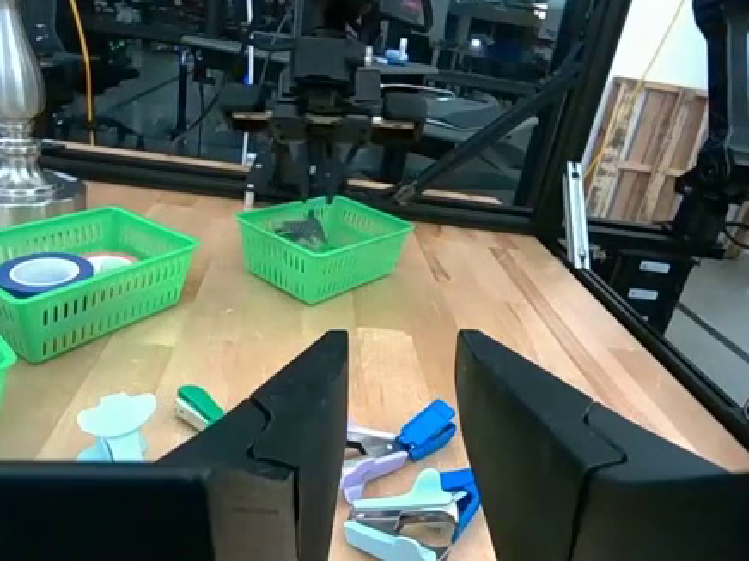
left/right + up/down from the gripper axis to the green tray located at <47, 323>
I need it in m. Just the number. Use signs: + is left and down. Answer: [+0.211, +0.111]
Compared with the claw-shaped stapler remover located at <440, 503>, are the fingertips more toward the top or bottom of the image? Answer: top
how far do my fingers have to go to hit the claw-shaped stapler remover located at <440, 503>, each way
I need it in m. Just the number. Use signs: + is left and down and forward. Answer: [-0.037, +0.163, +0.130]
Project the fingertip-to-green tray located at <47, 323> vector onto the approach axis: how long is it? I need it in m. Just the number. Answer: 0.233
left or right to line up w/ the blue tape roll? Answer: left
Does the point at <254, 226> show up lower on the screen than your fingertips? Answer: no
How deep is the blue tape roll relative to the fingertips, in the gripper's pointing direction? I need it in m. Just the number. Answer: 0.271
